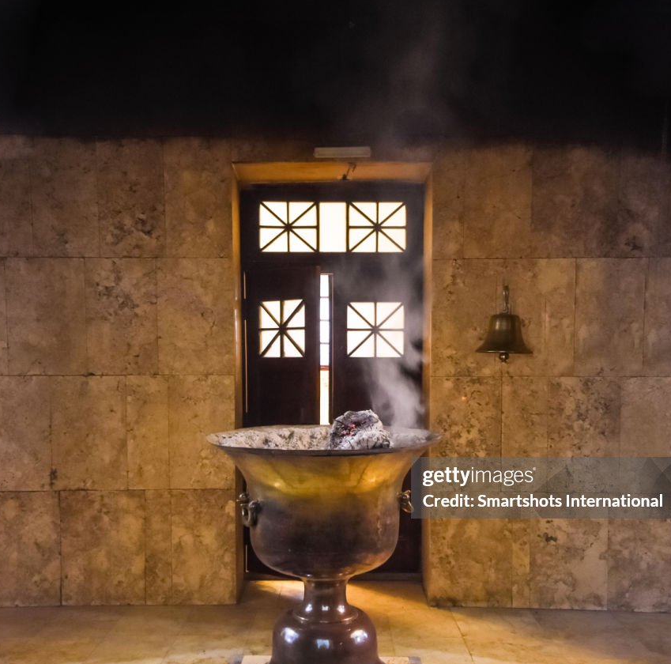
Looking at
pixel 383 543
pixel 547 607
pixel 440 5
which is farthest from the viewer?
pixel 547 607

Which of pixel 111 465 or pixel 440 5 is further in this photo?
pixel 111 465

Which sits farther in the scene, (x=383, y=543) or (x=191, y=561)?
(x=191, y=561)

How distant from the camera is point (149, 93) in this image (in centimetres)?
509

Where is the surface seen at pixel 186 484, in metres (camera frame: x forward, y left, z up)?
(5.28, 1.25, -1.28)

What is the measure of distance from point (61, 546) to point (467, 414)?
11.7 feet

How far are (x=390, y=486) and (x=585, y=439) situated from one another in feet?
8.78

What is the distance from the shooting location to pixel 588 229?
5236mm

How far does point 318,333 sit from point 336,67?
227 cm

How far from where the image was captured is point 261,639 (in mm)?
4587

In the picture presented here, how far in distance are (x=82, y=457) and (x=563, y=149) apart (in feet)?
15.4

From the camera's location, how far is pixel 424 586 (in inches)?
221

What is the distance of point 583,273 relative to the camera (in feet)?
17.2

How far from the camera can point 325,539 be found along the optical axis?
3088 mm

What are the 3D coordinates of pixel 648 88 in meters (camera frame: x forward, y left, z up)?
(5.01, -2.42, 1.87)

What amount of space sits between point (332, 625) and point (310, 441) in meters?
1.01

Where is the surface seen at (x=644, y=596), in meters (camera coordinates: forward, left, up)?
(5.22, -2.55, -2.19)

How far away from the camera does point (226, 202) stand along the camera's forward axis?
208 inches

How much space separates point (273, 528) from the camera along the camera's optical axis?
316 cm

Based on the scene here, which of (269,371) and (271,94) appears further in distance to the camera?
(269,371)

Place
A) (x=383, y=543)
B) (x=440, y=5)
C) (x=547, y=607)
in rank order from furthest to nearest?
1. (x=547, y=607)
2. (x=440, y=5)
3. (x=383, y=543)

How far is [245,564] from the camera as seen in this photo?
5.96 meters

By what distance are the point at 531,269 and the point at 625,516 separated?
2179 millimetres
